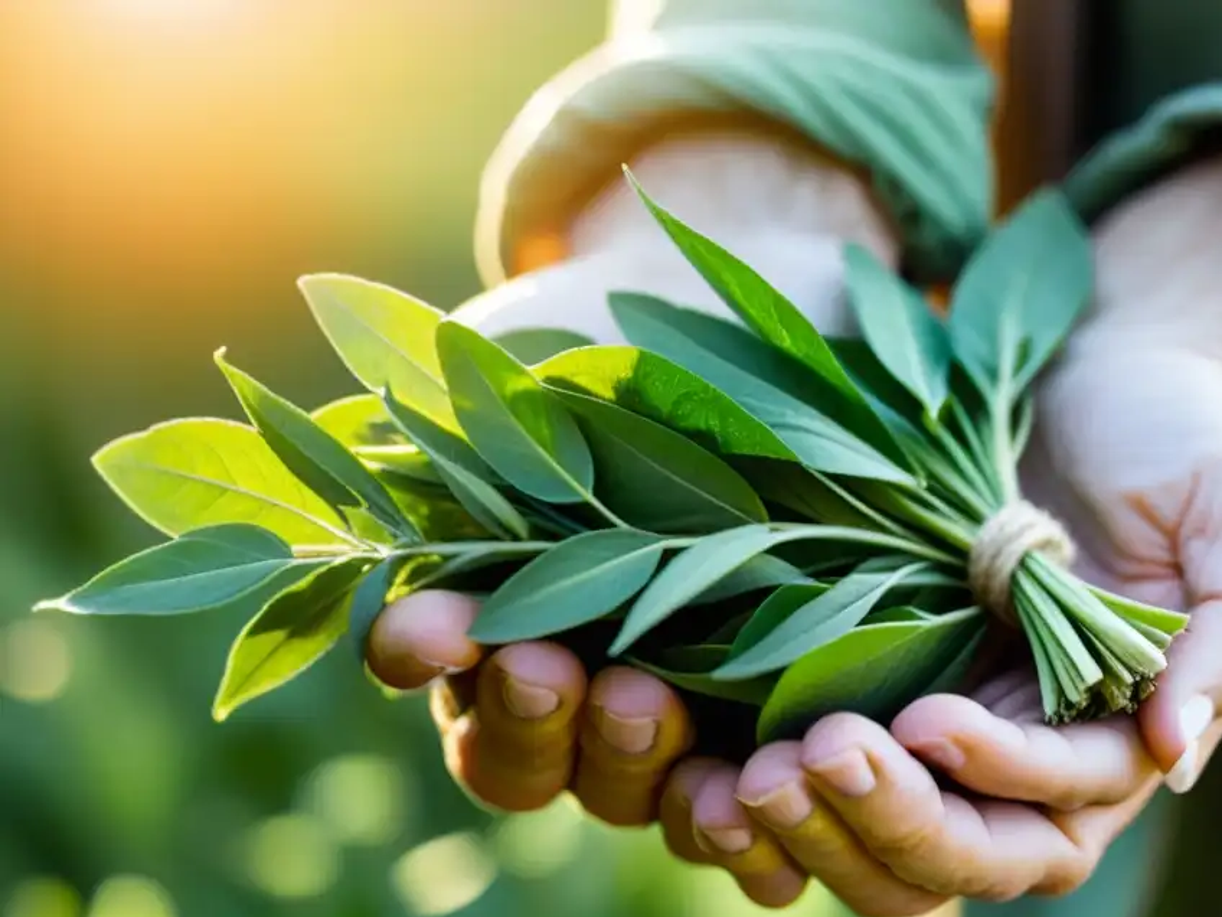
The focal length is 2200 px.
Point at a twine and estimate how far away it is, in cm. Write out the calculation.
Pixel: (1010, 551)
Opposite edges: (974, 600), (1046, 512)
Span in pixels = sqrt((1046 - 974)^2 + (600 - 512)^2) = 114 px
True span ≈ 2.1 cm
Distance from the camera = focal length * true span / span in pixels = 2200 * 2.1 / 114 = 40.5 cm
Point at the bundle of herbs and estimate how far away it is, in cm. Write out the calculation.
Pixel: (663, 489)
Opposite edges: (123, 498), (1176, 613)
Span in pixels = sqrt((1176 - 123)^2 + (613 - 498)^2) = 1059 px
True span ≈ 19.3 cm
Distance from the camera = focal length * true span / span in pixels = 2200 * 19.3 / 1059 = 40.1 cm
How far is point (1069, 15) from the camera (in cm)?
55.0
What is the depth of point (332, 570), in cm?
40.1
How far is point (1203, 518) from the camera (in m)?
0.425
